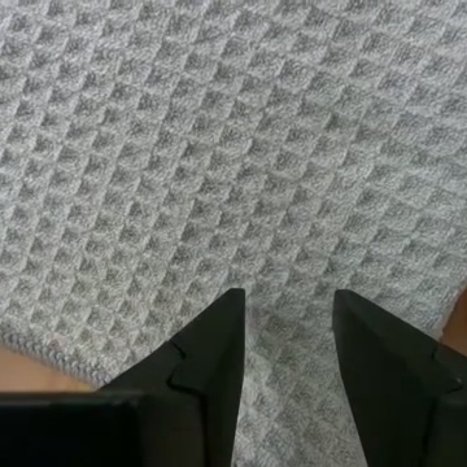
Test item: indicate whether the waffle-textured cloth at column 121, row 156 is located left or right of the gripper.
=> left
